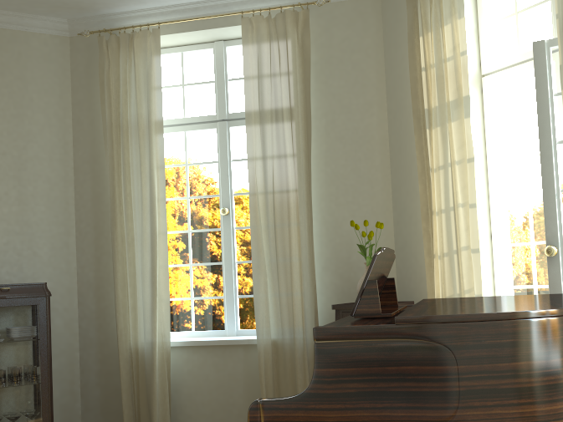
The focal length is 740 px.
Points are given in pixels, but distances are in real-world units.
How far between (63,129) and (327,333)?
4.50m

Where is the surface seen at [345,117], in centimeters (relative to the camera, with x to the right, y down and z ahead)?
(50, -73, 583)

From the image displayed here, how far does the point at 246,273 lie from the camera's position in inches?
246

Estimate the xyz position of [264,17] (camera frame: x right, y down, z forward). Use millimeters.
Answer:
(-130, -1522, 5904)

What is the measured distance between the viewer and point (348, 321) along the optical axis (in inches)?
111

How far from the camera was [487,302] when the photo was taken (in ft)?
10.2

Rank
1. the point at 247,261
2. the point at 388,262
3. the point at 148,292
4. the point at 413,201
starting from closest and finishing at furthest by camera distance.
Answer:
the point at 388,262
the point at 413,201
the point at 148,292
the point at 247,261

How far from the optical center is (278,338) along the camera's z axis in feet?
18.8

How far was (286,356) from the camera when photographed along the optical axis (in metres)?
5.63

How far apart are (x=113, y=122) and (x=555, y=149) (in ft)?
11.4

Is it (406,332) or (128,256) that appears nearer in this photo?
(406,332)

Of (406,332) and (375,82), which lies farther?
(375,82)

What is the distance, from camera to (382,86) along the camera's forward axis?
5.77m

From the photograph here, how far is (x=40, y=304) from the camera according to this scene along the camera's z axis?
5.59m

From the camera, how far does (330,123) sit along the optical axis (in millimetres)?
5849

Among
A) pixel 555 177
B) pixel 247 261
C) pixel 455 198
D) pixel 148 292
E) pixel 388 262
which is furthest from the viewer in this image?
pixel 247 261

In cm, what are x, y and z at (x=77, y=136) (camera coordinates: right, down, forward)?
(-174, -63, 639)

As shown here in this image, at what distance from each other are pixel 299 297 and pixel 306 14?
2.19 m

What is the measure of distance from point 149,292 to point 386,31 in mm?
2753

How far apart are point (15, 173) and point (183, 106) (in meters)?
1.50

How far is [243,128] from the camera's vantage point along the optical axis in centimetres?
636

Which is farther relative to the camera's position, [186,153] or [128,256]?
[186,153]

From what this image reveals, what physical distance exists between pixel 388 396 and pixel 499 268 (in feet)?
9.68
